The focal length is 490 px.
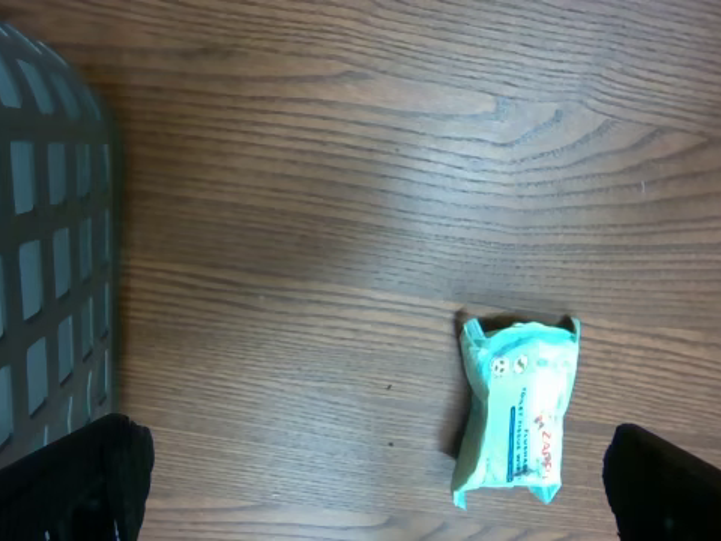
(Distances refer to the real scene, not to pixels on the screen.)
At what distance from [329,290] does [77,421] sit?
144 millimetres

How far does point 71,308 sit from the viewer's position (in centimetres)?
21.6

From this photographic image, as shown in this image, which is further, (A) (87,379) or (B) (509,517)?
(B) (509,517)

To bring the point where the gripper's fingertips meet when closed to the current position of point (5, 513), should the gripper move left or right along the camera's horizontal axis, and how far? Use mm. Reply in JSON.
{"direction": "left", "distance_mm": 48}

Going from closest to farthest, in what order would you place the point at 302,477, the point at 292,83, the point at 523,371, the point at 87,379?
1. the point at 87,379
2. the point at 292,83
3. the point at 523,371
4. the point at 302,477

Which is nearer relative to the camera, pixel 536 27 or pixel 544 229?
pixel 536 27

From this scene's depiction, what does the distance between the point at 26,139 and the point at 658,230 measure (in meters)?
0.320

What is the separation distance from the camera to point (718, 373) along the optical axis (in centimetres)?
31.6

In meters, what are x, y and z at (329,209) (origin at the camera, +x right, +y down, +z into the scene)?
(-0.018, -0.035, 0.284)

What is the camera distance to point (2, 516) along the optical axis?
0.208 feet

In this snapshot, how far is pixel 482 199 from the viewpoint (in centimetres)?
28.4

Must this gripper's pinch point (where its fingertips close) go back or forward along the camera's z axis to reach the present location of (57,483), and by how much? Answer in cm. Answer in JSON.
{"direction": "back", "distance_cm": 2.2}

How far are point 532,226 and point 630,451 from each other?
0.218m

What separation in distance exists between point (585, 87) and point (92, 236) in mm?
271

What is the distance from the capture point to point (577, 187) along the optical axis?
0.283 metres

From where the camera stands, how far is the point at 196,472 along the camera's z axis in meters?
0.328

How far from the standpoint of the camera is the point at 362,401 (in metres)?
0.316

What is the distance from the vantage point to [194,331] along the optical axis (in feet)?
0.990

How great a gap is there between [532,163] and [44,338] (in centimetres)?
25.4

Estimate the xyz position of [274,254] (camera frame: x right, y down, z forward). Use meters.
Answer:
(-0.051, -0.009, 0.290)

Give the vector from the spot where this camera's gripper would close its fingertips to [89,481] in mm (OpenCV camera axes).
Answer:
(-47, 1, -14)

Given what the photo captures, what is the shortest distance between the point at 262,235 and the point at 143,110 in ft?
0.303

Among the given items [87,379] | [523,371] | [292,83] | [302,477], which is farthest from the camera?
[302,477]

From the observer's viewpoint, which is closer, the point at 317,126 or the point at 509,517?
the point at 317,126

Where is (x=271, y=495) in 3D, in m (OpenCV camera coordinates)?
(-0.061, 0.154, 0.334)

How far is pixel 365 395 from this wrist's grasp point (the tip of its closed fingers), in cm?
22.5

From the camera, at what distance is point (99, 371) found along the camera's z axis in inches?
10.40
